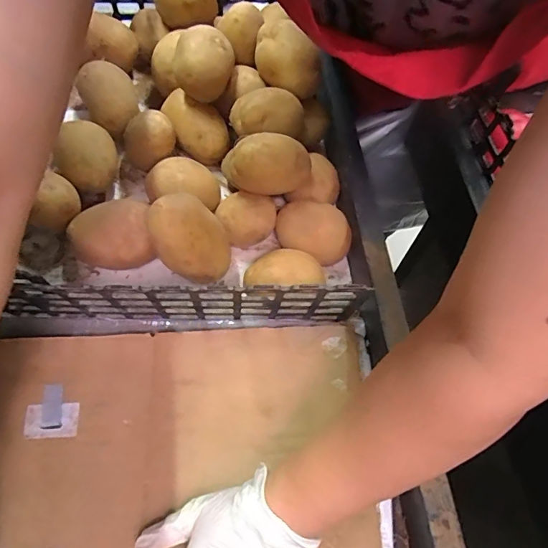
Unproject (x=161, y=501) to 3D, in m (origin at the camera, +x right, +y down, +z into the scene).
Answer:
(-0.097, 0.197, 0.368)

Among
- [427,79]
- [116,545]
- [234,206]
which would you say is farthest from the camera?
[234,206]

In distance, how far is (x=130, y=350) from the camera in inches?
16.37

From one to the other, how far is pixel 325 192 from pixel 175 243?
0.19 meters

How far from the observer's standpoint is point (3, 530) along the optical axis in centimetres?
34.5

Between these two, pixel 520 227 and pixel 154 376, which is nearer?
pixel 520 227

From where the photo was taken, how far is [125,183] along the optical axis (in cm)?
52.4

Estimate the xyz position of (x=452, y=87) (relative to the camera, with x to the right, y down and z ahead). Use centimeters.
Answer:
(9.6, -10.0, 23.0)

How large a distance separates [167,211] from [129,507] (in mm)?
260

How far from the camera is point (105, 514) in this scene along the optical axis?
1.180 feet

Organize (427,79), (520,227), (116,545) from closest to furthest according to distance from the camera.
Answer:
(520,227)
(427,79)
(116,545)

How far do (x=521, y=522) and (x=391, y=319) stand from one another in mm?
344

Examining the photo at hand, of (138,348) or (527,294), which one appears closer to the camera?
(527,294)

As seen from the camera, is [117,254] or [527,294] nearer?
[527,294]

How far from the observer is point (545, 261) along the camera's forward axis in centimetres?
18.6

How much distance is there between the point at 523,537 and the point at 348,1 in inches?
24.56

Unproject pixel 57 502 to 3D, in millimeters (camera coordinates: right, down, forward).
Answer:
(-184, 193, 361)

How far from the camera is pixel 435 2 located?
233mm

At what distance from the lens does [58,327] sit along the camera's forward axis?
16.86 inches

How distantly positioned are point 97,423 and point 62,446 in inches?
1.32

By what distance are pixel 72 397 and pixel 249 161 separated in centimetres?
28.3

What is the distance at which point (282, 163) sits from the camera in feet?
1.44

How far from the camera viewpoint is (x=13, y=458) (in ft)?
1.22
